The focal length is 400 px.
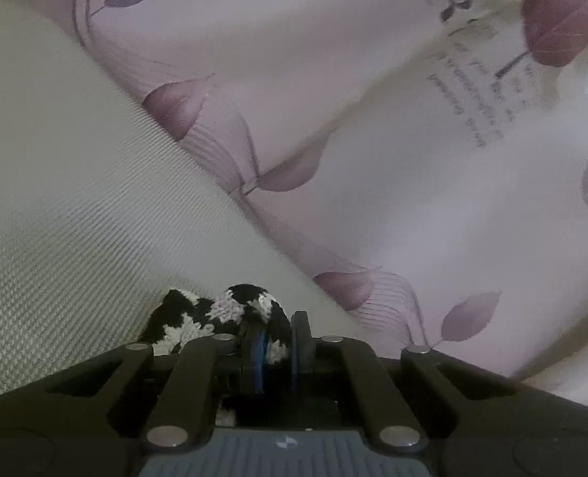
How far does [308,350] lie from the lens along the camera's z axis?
10.5 centimetres

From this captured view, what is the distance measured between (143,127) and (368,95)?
20.5cm

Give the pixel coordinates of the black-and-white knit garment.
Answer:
[212,315]

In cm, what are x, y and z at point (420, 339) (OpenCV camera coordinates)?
(15.2, 12.2, 44.6)

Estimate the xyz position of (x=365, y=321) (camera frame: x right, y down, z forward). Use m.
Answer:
(0.081, 0.093, 0.433)

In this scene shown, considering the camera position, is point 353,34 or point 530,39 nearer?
point 530,39

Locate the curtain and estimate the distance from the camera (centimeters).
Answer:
(396, 127), 31.1 centimeters

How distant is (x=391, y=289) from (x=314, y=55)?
25.0cm

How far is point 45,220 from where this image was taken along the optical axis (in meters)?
0.192

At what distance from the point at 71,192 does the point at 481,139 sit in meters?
0.315

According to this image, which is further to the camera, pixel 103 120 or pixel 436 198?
pixel 436 198

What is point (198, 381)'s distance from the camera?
77 millimetres

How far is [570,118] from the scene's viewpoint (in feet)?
0.984

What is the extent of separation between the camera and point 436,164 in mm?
324

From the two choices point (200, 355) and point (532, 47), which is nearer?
point (200, 355)

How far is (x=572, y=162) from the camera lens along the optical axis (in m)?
0.326

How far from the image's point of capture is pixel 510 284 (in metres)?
0.399

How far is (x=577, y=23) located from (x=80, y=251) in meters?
0.393

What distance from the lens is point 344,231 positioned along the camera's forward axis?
1.237ft
